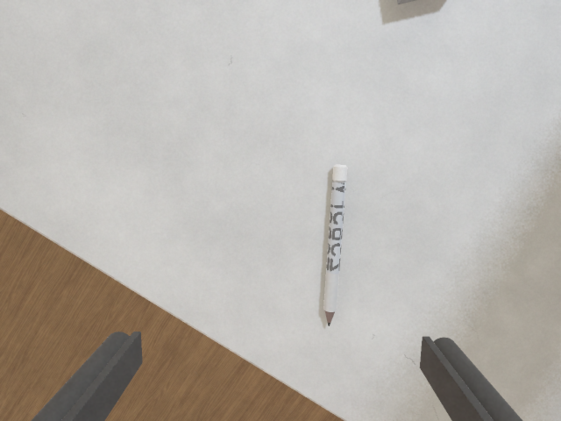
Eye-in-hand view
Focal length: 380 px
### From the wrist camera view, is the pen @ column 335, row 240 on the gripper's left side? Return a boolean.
False

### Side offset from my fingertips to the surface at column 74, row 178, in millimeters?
Left by 109 mm

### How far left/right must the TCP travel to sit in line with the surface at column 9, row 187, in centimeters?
Left by 14.4 cm

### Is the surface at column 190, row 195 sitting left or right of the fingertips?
Left

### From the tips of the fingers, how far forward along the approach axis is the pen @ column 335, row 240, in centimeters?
9.8 cm

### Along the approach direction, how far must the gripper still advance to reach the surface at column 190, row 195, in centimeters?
10.4 cm

